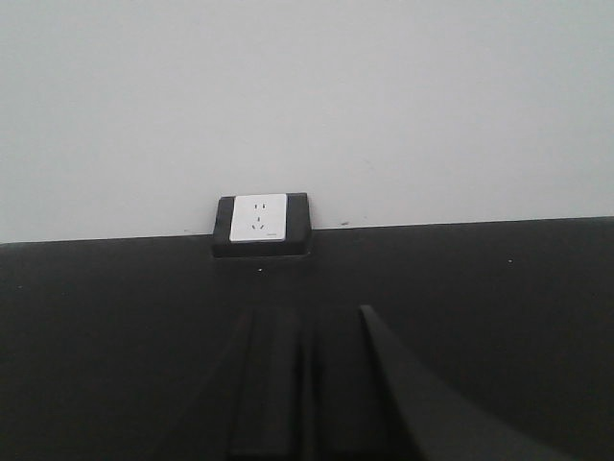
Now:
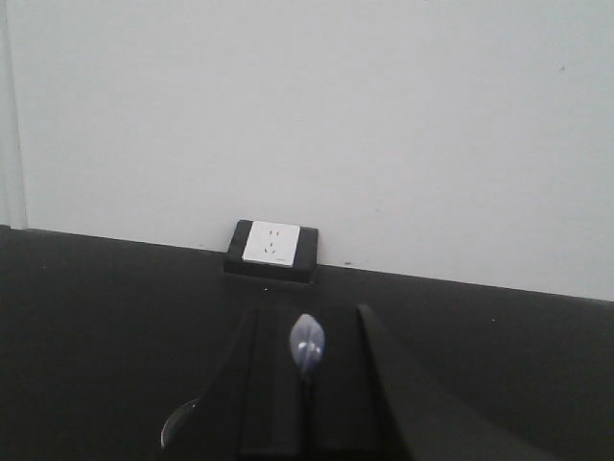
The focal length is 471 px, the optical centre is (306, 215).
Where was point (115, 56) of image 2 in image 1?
[45, 41]
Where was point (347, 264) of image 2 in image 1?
[344, 224]
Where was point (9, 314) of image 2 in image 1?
out of view
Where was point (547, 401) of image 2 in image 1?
[580, 349]
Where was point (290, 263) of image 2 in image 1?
[282, 236]
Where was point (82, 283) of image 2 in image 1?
[63, 298]
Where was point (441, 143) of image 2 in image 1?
[425, 75]
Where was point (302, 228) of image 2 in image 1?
[289, 195]
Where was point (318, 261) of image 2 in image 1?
[313, 226]
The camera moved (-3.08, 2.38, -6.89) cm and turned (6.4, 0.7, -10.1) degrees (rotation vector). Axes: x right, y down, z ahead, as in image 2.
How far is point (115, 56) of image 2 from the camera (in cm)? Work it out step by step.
Match in image 1: (45, 41)
Lens distortion: small
Corrected for the turn = (45, 41) rotated by (-6.4, -0.7, 10.1) degrees = (77, 56)
Shift in x = 77 - 115 = -38 px
Pixels from centre = 77 - 306 = -229 px
Depth = (focal length * move right - pixels from centre * move ahead) / shift = (471 * (-3.08) - (-229) * (-6.89)) / (-38) = (-1450.68 - 1577.81) / (-38) = -3028.49 / (-38) = 79.7 cm
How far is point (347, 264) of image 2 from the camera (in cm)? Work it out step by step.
Match in image 1: (344, 224)
Lens distortion: small
Corrected for the turn = (344, 224) rotated by (-6.4, -0.7, 10.1) degrees = (332, 283)
Shift in y = 283 - 264 = 19 px
Pixels from centre = 283 - 215 = 68 px
Depth = (focal length * move down - pixels from centre * move ahead) / shift = (471 * 2.38 - 68 * (-6.89)) / 19 = (1120.98 - (-468.52)) / 19 = 1589.5 / 19 = 83.7 cm
